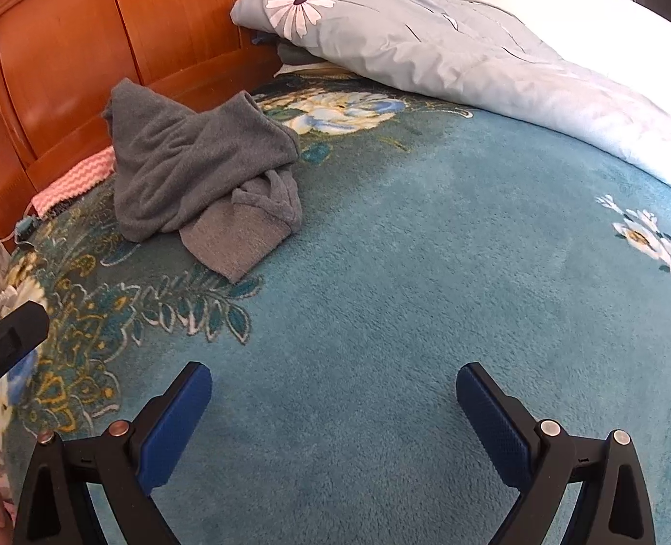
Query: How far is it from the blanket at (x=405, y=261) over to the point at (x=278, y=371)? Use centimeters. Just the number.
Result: 9.4
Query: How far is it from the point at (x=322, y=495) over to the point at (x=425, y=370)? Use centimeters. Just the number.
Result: 6.9
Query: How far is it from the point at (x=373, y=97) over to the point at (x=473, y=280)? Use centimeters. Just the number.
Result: 40.4
